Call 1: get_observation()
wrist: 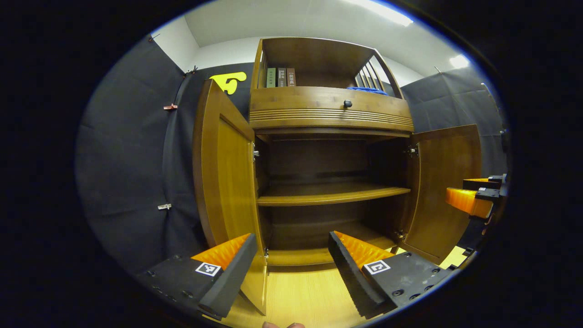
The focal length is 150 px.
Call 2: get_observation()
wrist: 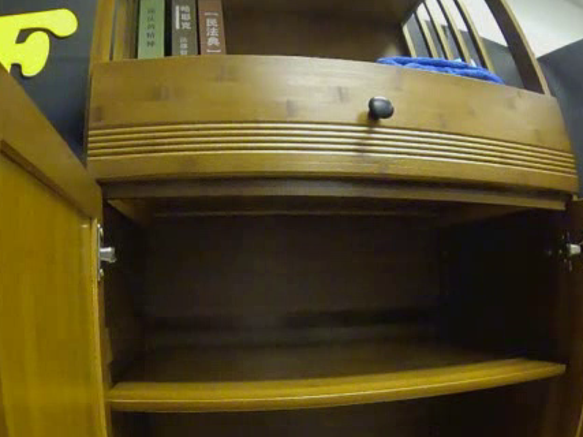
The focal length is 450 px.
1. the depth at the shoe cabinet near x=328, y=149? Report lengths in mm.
Looks like 427 millimeters.
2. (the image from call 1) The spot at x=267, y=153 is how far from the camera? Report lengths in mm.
That's 642 millimeters.
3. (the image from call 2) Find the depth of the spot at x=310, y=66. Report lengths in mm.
Roughly 450 millimeters.
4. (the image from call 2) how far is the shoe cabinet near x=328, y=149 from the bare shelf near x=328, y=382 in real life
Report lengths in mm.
Looks like 269 millimeters.
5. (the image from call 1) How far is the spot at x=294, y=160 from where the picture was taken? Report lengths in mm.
I'd estimate 746 millimeters.
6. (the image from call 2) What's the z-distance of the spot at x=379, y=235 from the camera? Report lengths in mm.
Maybe 820 millimeters.
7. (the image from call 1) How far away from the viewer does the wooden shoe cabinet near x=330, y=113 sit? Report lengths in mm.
Roughly 386 millimeters.
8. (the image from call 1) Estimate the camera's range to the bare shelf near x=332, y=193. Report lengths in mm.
Somewhere near 470 millimeters.
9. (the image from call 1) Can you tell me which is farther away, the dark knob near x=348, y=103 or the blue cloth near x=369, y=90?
I'd go with the blue cloth.
